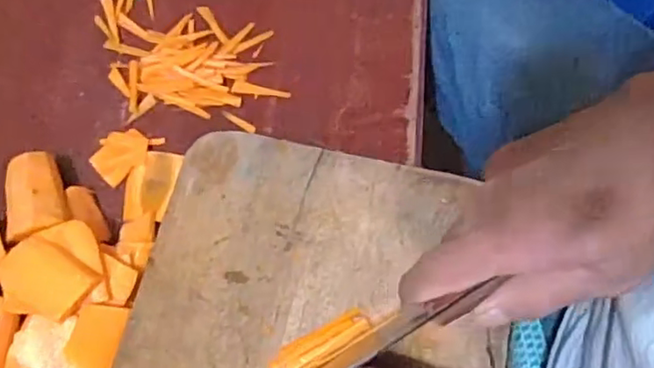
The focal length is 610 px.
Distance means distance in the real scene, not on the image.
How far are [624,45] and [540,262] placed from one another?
287 millimetres

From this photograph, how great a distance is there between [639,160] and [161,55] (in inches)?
14.00

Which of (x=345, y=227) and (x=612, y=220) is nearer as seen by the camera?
(x=612, y=220)

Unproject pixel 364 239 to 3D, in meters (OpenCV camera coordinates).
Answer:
(0.025, 0.037, 0.417)

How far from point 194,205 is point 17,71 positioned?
218mm

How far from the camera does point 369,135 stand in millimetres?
478

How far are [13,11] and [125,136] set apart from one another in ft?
0.574

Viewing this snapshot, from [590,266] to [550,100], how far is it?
24.9 cm

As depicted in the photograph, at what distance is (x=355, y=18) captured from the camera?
20.86 inches

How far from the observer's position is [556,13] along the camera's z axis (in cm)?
51.8

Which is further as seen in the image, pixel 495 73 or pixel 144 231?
pixel 495 73

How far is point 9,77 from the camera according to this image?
0.498 meters

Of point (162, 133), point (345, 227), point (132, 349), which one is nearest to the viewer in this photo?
point (132, 349)

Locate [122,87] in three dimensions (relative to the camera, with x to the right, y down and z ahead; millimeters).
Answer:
(-167, -79, 489)

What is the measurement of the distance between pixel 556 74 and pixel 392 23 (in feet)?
0.451

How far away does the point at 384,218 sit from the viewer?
1.384ft

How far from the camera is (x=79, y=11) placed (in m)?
0.522

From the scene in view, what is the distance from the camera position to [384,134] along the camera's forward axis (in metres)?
0.479

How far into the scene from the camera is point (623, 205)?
281 mm

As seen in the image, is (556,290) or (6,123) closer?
(556,290)

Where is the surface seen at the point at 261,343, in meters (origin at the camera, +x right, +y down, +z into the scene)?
(-0.042, 0.101, 0.387)

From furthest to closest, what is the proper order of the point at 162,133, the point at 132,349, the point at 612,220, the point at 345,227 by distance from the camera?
1. the point at 162,133
2. the point at 345,227
3. the point at 132,349
4. the point at 612,220

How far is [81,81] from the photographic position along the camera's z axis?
498 mm
